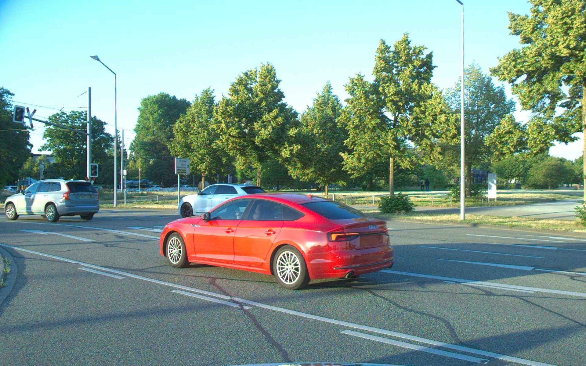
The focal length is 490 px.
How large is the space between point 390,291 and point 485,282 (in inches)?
77.3

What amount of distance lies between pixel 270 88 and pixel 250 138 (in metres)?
3.37

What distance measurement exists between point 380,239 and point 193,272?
3568 millimetres

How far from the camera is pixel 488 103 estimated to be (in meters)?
31.1

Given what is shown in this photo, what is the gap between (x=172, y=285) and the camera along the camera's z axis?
762 centimetres

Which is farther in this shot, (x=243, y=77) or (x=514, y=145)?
(x=243, y=77)

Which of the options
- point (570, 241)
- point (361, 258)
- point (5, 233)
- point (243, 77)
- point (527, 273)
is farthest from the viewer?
point (243, 77)

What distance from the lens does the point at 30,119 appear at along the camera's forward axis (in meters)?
31.5

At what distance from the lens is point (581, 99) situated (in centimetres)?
1990

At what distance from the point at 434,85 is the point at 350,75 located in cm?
433

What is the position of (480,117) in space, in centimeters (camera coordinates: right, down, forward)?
(1255, -408, 3390)

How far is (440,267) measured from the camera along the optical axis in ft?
31.6

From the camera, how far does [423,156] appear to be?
26637 mm

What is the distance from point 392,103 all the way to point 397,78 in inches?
84.8

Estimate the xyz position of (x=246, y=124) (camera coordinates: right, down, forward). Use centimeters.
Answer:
(-341, -352, 3298)

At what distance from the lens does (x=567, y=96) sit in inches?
824

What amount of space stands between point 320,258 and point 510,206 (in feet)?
88.6

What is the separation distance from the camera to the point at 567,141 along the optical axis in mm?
21038

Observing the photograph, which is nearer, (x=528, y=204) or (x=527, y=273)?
(x=527, y=273)

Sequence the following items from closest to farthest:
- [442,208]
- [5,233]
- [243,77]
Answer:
[5,233]
[442,208]
[243,77]

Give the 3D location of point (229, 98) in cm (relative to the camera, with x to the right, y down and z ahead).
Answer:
(-457, -518, 3302)

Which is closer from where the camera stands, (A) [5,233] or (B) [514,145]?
(A) [5,233]

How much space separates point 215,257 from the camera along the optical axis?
27.8 feet
